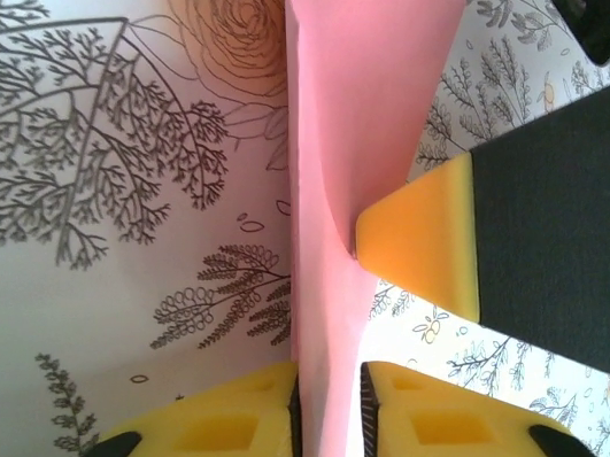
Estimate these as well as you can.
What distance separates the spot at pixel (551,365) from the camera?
21.0 centimeters

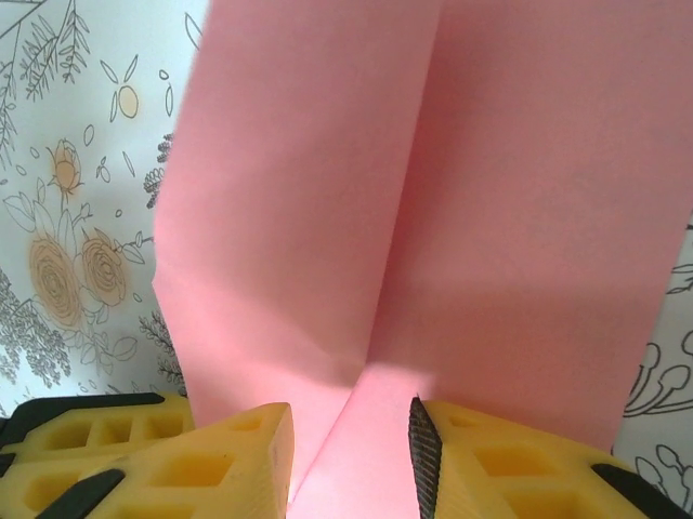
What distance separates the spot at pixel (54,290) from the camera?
18.0 centimeters

